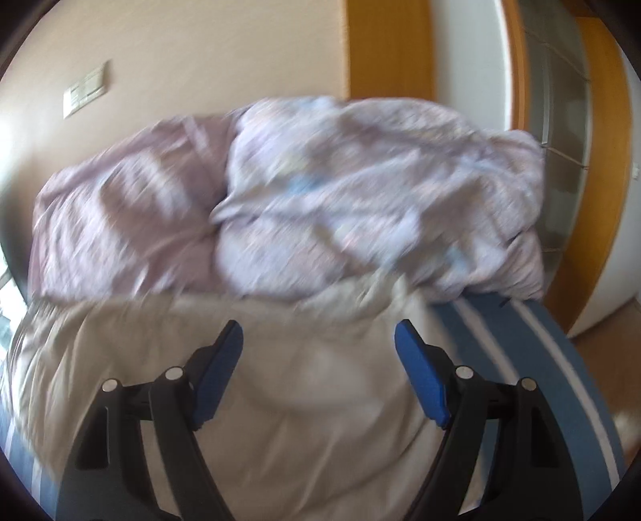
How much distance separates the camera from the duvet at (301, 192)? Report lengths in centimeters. about 29.6cm
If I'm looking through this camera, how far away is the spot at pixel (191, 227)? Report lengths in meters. about 0.323m
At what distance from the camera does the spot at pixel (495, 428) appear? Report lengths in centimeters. about 17.1cm
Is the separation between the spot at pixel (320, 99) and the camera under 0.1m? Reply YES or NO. NO
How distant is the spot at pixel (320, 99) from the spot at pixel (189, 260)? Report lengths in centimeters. about 28.0cm
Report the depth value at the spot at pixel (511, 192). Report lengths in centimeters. about 28.5cm
